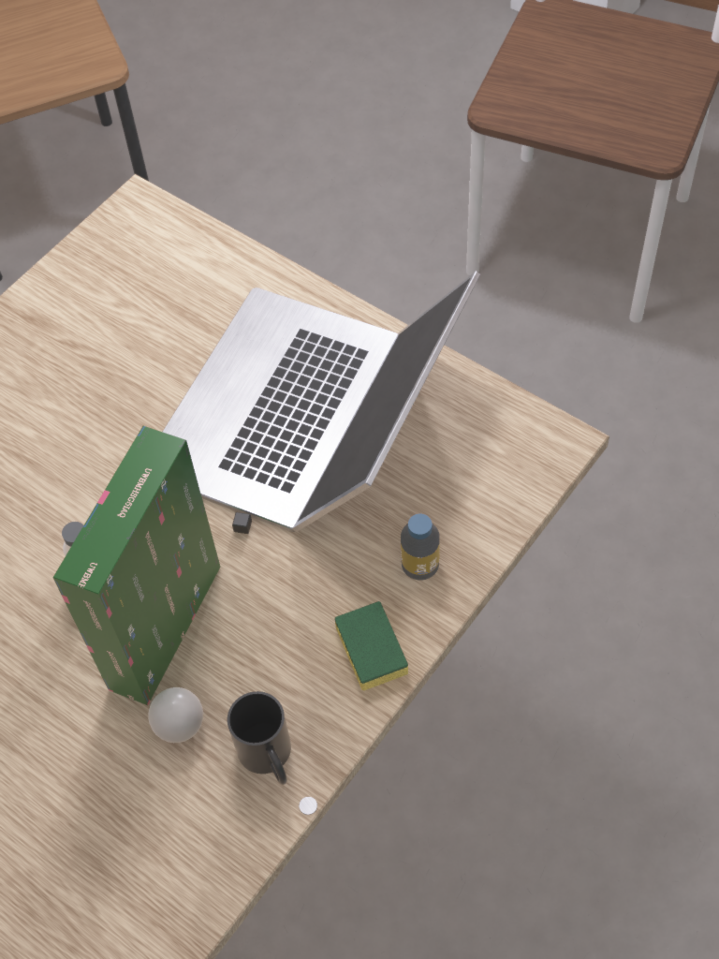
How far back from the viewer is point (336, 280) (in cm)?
305.8

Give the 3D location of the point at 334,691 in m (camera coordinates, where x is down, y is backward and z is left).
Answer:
(0.266, -1.697, 0.031)

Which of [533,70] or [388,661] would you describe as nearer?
[388,661]

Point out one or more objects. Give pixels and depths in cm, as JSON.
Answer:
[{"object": "coin", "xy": [308, 805], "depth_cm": 161.8}, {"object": "laptop", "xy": [304, 404], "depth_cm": 191.9}]

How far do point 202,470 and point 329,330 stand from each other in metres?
0.296

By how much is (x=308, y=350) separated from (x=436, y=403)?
0.672 feet

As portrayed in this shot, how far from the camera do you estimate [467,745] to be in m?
2.458

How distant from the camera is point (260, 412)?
6.280 feet

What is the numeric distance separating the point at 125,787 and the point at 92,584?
32.6cm

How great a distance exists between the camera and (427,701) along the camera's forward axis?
250.7 centimetres

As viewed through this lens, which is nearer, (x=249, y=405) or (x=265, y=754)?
(x=265, y=754)

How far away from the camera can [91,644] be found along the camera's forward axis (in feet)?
5.211

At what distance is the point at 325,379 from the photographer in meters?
1.941

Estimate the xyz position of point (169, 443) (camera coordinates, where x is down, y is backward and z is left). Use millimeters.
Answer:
(-41, -1539, 216)

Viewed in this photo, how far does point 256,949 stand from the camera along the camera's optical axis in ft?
7.488

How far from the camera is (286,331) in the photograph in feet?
6.534

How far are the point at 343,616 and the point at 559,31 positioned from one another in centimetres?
159.3

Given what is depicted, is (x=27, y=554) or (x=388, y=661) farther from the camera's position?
(x=27, y=554)
